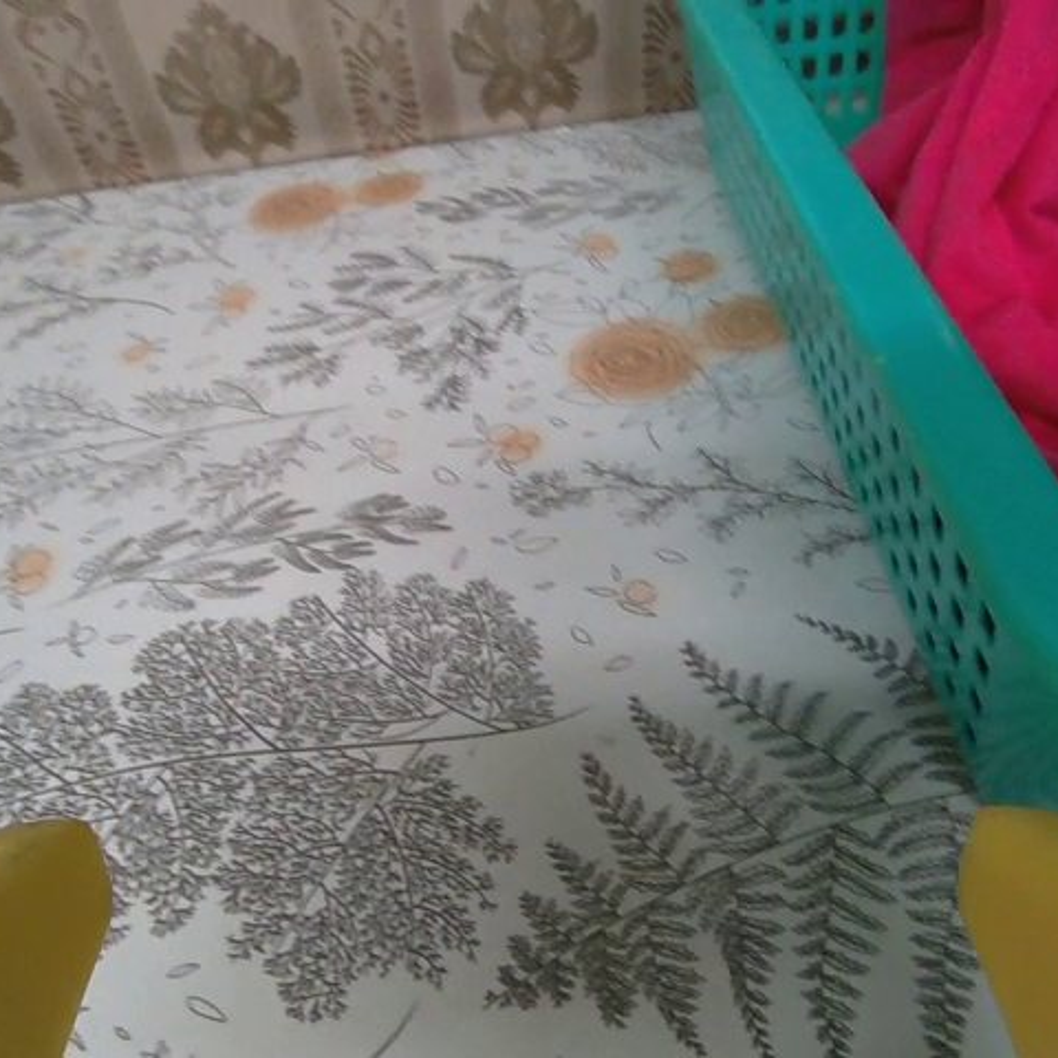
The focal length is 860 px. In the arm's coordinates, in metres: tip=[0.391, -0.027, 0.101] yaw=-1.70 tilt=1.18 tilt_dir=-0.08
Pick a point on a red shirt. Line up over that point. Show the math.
Red shirt: at (1048, 221)
Where the gripper would land: (583, 1038)
Error right in the image ~ 0.105 m
Error up in the image ~ 0.123 m
Image right, in the arm's axes = (cos(yaw), sin(yaw)) = (cos(-1.70), sin(-1.70)) = (-0.129, -0.992)
Image up, in the arm's axes = (-sin(yaw), cos(yaw)) = (0.992, -0.129)
Move = error right * image right + error up * image up = 0.105 * (-0.129, -0.992) + 0.123 * (0.992, -0.129) = (0.108, -0.120) m
Goal = tip + move = (0.391, -0.027) + (0.108, -0.120) = (0.499, -0.147) m
Distance to move = sqrt(0.108**2 + (-0.120)**2) = 0.161 m
Lined up to begin with (within 0.02 m)? 0.161 >= 0.02, so no
